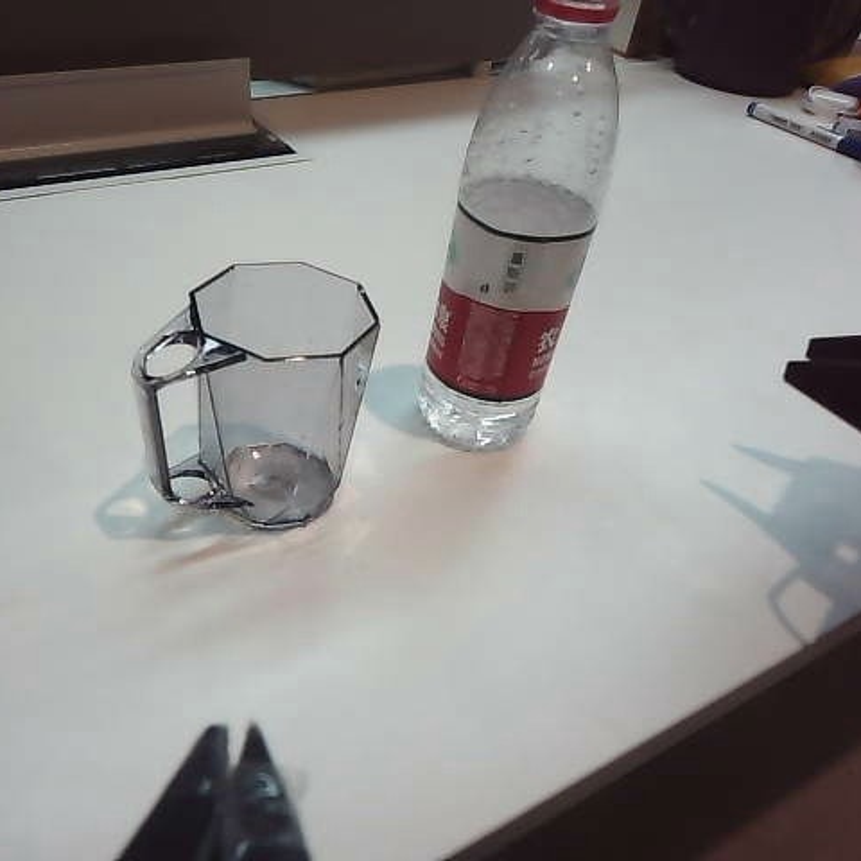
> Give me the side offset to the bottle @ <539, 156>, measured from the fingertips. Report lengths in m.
Right 0.102 m
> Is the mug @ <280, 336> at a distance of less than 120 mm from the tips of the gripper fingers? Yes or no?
No
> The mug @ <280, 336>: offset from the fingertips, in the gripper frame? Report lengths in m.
Left 0.008 m / down 0.062 m / forward 0.280 m
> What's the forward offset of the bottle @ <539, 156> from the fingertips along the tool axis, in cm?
Approximately 29.7 cm
